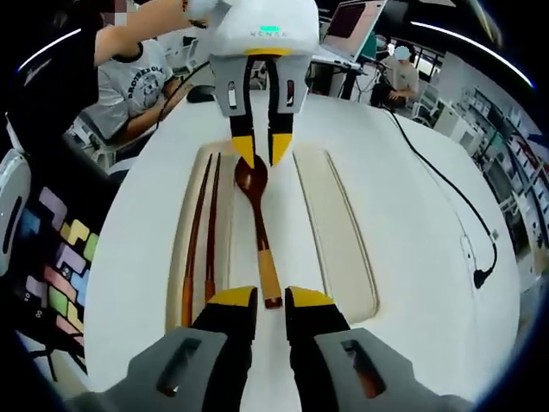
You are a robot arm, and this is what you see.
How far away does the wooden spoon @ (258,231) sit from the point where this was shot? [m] 0.18 metres
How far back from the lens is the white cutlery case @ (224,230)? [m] 0.18 metres
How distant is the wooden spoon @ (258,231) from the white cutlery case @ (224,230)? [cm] 4 centimetres
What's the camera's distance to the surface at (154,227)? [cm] 18 centimetres
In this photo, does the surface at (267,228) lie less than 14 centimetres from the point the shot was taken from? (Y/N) N
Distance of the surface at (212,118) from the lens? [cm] 31 centimetres
